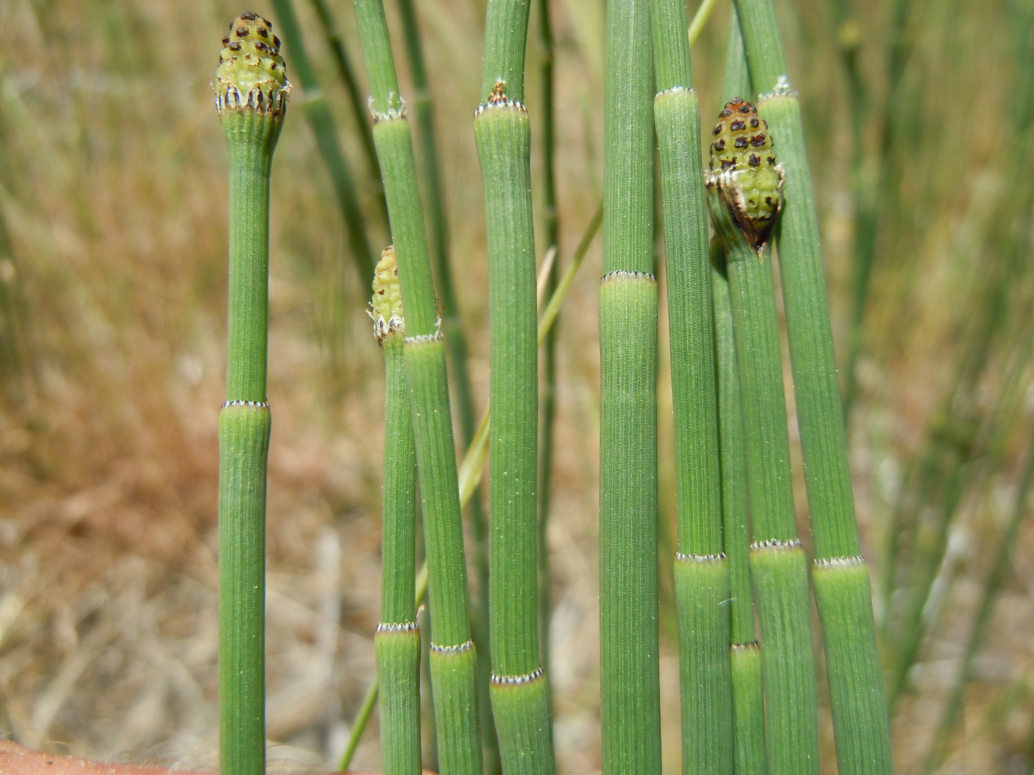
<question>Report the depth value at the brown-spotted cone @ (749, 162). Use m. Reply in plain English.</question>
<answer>The brown-spotted cone @ (749, 162) appears at a camera distance of 0.101 meters.</answer>
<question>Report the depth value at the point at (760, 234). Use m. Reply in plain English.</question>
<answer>The point at (760, 234) appears at a camera distance of 0.103 meters.</answer>
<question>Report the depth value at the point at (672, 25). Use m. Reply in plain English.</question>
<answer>The point at (672, 25) appears at a camera distance of 0.100 meters.</answer>
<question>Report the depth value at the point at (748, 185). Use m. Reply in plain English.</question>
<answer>The point at (748, 185) appears at a camera distance of 0.101 meters.</answer>
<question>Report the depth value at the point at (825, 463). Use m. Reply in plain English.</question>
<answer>The point at (825, 463) appears at a camera distance of 0.105 meters.</answer>
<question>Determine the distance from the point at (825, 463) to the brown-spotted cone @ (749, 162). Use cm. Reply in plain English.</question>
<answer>The Euclidean distance from the point at (825, 463) to the brown-spotted cone @ (749, 162) measures 3.3 centimeters.</answer>
